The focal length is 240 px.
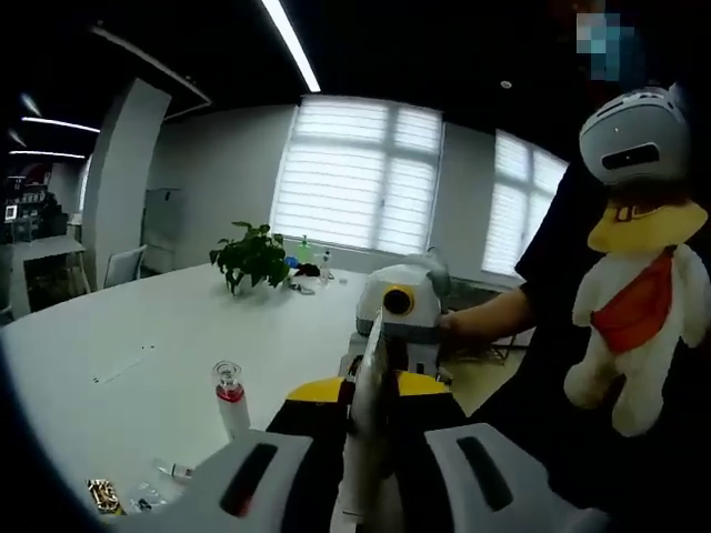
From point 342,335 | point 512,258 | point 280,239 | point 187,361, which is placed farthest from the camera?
point 512,258

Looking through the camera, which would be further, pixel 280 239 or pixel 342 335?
pixel 280 239

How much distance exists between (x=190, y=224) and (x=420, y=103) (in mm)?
3316

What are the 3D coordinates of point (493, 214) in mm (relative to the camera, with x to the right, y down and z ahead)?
(1578, -605, 2422)

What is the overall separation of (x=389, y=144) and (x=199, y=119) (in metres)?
2.814

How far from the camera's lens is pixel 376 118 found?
7.785 ft

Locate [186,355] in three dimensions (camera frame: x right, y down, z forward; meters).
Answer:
(-0.471, 0.243, 0.469)

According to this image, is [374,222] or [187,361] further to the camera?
[374,222]

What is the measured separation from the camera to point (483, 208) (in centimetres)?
241.7

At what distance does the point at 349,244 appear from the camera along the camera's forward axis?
258.1cm

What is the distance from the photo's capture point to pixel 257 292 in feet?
3.598

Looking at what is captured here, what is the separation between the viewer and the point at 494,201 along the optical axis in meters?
2.399

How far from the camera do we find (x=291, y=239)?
2.507 m

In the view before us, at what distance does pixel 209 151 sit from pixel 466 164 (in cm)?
327.0

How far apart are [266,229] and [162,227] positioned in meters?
2.787

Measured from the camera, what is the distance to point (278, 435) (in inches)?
2.18

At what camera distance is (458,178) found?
238.5cm

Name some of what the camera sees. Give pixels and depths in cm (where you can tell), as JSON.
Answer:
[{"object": "potted plant", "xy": [251, 258], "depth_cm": 93.8}, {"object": "white desk", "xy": [133, 355]}, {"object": "plush duck", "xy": [633, 300]}]
